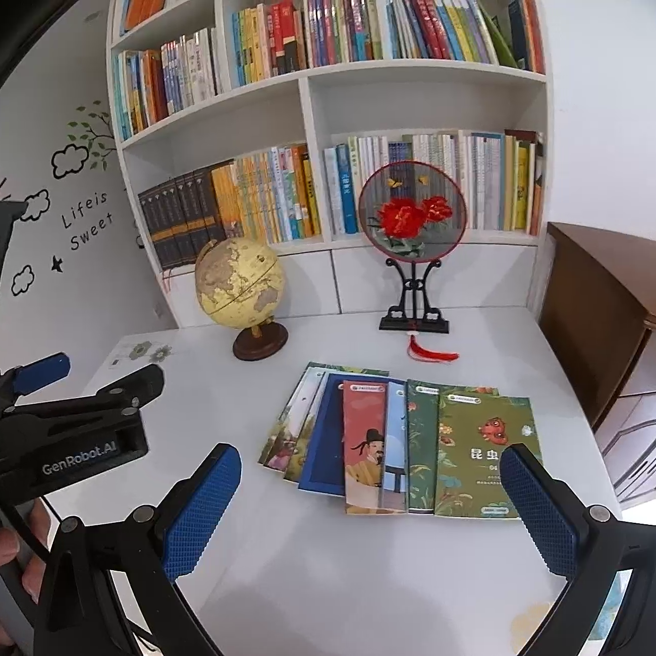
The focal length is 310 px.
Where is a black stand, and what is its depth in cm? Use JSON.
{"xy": [396, 320], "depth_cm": 68.9}
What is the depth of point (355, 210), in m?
0.64
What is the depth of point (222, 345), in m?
0.72
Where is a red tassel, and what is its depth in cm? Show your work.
Location: (416, 351)
Endpoints: (409, 344), (448, 362)
Apparent size = √((448 - 409)² + (362 - 344)²) = 43 px
Actual size ≈ 8.9 cm
Depth = focal length × actual size / apparent size = 310 × 8.9 / 43 = 64.2 cm
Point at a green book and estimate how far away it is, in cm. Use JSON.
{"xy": [478, 422], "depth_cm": 45.9}
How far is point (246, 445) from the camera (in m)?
0.49
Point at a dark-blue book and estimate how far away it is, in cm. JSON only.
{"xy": [323, 470], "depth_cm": 41.0}
